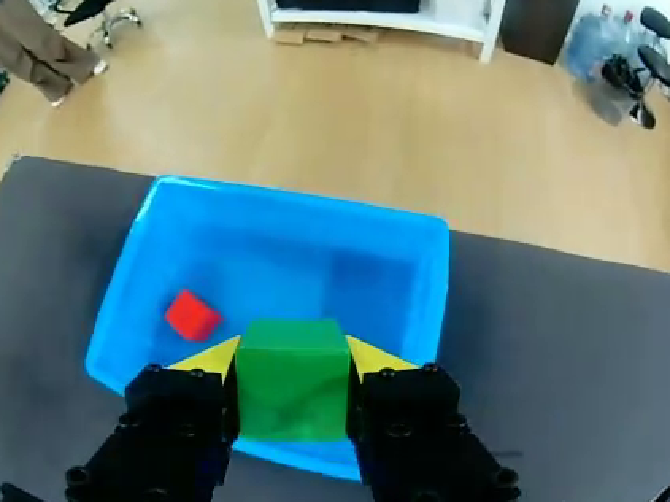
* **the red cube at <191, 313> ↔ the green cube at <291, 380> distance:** 16.9 cm
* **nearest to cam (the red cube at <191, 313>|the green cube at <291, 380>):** The green cube
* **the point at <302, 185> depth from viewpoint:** 113.8 cm
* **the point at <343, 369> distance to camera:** 9.8 cm
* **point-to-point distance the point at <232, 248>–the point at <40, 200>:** 31.4 cm
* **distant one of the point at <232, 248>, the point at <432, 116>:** The point at <432, 116>
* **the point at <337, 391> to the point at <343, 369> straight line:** 0.8 cm
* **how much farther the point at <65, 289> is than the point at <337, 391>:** 18.7 cm
